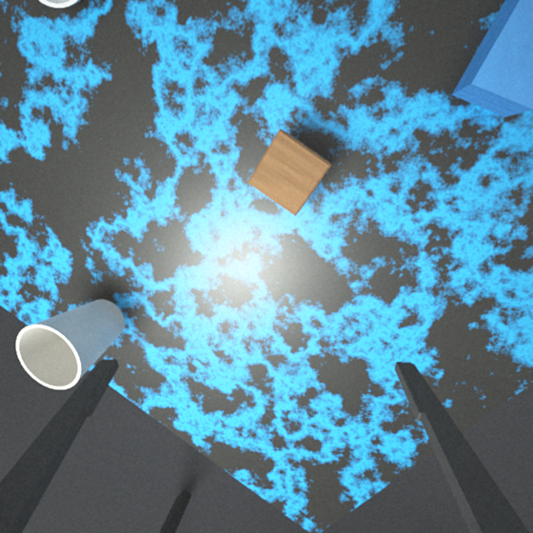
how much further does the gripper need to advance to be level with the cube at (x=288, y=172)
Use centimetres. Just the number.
17.9
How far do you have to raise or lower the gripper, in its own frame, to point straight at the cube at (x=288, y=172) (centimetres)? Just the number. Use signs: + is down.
-3.2
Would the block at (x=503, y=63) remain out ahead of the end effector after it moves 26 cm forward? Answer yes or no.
No.
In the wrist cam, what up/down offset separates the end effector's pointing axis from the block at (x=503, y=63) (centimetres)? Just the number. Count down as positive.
-10.8
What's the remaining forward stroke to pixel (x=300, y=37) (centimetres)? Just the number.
24.6
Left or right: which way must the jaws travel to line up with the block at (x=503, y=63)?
right
